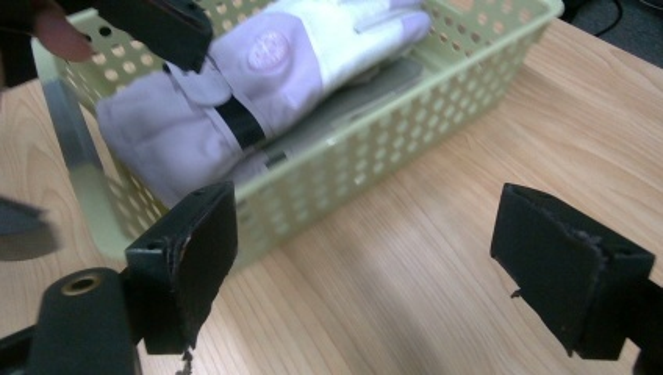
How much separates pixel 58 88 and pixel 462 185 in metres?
0.256

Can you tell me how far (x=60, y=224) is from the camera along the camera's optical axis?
0.243 metres

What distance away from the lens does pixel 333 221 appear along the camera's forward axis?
0.232 m

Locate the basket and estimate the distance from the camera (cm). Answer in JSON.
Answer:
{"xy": [352, 157], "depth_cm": 19.3}

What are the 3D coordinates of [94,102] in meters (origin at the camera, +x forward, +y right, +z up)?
(0.237, -0.166, 0.060)

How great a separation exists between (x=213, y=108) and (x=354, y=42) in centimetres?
9.9

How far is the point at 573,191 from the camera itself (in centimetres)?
23.3

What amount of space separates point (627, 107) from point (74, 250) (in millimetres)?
430

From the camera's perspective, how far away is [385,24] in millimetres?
230

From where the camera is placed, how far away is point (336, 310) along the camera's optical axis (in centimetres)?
20.1

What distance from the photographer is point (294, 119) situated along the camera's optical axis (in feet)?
0.697

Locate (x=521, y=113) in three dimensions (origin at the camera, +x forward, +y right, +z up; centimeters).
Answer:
(27.4, 15.5, 6.0)

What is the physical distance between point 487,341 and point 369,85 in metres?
0.210

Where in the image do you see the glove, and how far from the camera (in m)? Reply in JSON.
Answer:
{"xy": [299, 64], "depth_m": 0.218}

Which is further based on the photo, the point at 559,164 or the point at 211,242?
the point at 559,164

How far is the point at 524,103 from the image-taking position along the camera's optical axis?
0.280 m

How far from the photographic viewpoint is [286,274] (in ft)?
0.702

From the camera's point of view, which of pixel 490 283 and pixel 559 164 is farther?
pixel 559 164

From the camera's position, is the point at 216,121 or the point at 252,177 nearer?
the point at 216,121
